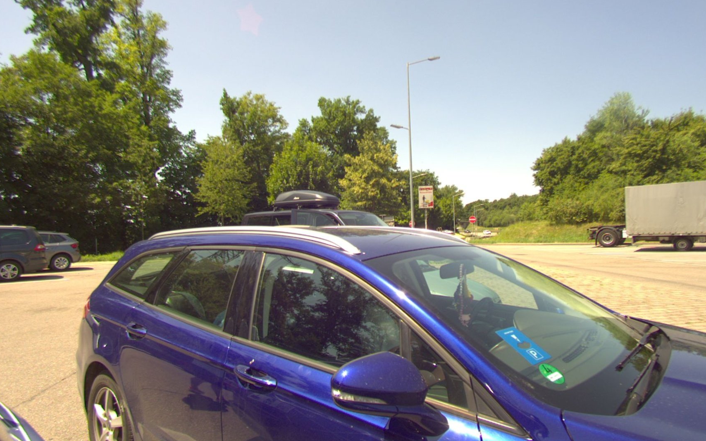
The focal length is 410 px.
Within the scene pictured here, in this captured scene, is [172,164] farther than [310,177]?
Yes

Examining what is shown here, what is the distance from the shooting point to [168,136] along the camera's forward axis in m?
36.7

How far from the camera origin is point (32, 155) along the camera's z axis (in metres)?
24.7

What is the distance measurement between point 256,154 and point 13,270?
33.4m

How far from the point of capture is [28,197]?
24.3 meters

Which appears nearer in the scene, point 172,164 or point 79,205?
point 79,205

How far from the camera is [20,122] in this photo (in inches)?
1040

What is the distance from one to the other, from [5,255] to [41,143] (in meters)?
13.5

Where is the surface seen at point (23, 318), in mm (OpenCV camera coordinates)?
(-5719, 1658, 7072)

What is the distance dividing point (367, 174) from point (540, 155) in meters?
35.4

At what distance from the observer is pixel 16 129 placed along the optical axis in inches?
1026

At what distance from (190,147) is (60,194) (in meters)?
20.1

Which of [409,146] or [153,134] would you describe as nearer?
[409,146]

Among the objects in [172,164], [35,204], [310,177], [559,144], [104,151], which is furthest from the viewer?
[559,144]

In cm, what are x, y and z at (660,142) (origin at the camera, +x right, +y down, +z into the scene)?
(2643, -653, 3586)

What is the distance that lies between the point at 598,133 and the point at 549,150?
17.4ft

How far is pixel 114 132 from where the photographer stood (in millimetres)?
28458

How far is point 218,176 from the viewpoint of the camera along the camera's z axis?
101 ft

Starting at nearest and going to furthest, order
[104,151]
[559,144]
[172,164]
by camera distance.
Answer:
1. [104,151]
2. [172,164]
3. [559,144]

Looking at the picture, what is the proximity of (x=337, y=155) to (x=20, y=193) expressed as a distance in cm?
5186

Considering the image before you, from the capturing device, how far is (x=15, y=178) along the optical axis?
24.3 metres

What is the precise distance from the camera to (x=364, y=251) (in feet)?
8.24

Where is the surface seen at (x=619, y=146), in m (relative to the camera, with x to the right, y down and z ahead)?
(28.47, -7.63, 44.41)
